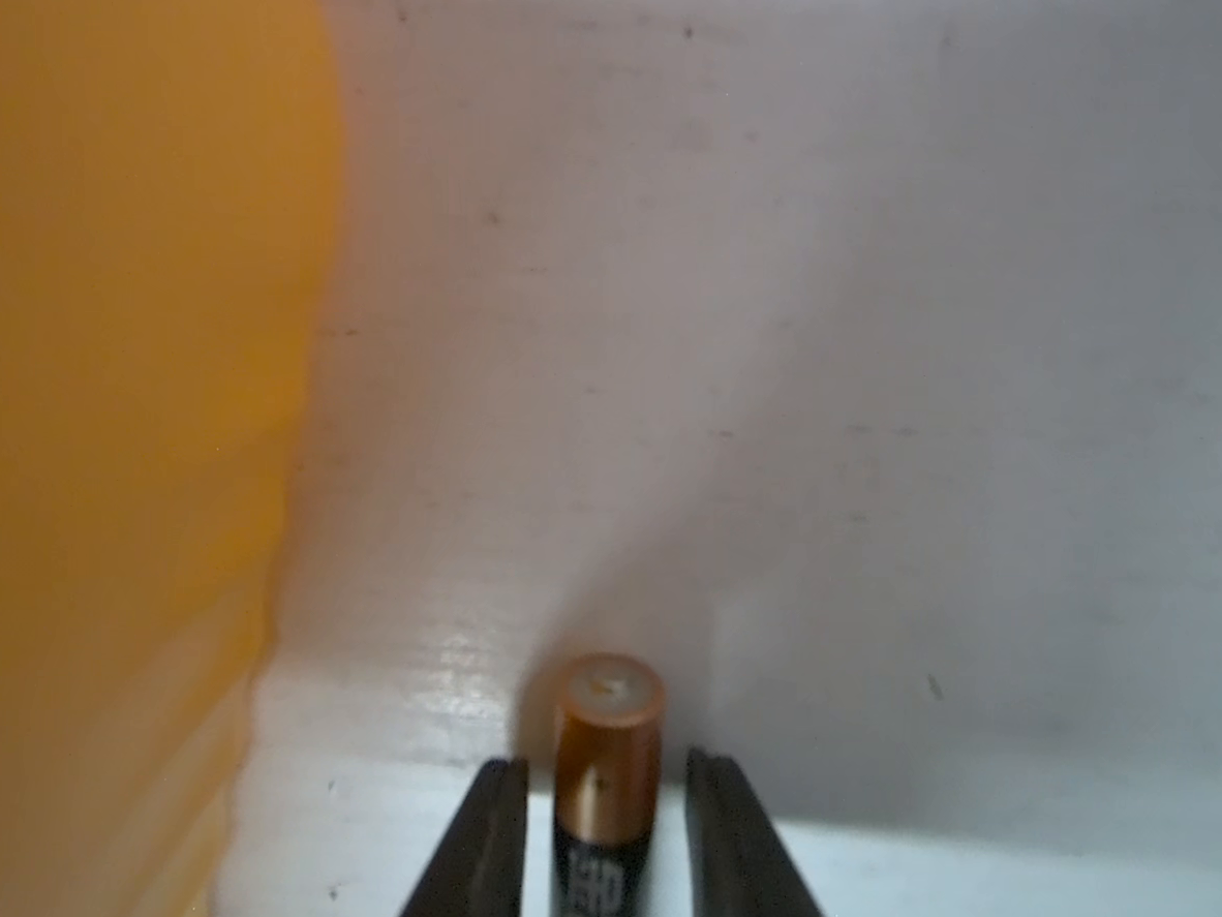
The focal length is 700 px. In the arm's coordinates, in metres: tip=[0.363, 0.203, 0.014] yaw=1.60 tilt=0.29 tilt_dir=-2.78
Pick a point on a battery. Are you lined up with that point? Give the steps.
Battery: at (604, 815)
Where the gripper would land: (599, 795)
Offset right in the image ≈ 0.001 m
Offset up in the image ≈ 0.006 m (as if seen from straight overhead; perspective puts the point's pixel below the landing spot)
Image right, in the arm's axes = (cos(yaw), sin(yaw)) = (cos(1.60), sin(1.60)) = (-0.029, 1.000)
Image up, in the arm's axes = (-sin(yaw), cos(yaw)) = (-1.000, -0.029)
Move = offset right * image right + offset up * image up = 0.001 * (-0.029, 1.000) + 0.006 * (-1.000, -0.029) = (-0.006, 0.001) m
New position = tip + move = (0.363, 0.203) + (-0.006, 0.001) = (0.357, 0.204) m
Length of the move = sqrt((-0.006)^2 + 0.001^2) = 0.006 m
Lined up (within 0.02 m)? 0.006 < 0.02, so yes
